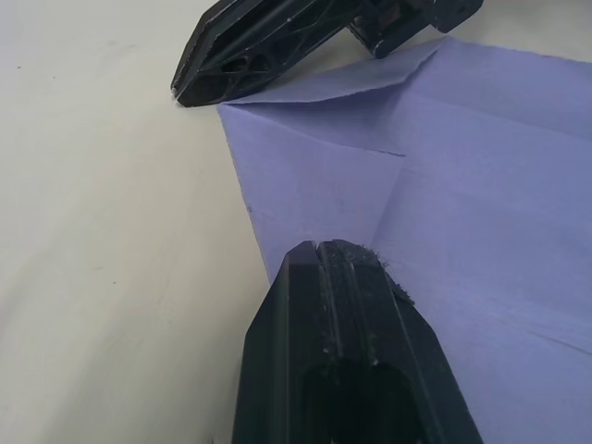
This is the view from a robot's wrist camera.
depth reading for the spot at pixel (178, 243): 10.1 cm
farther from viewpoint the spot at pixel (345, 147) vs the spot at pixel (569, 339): the spot at pixel (345, 147)
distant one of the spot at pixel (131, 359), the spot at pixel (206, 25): the spot at pixel (206, 25)
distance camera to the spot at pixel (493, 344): 8.5 cm
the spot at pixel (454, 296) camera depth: 9.2 cm
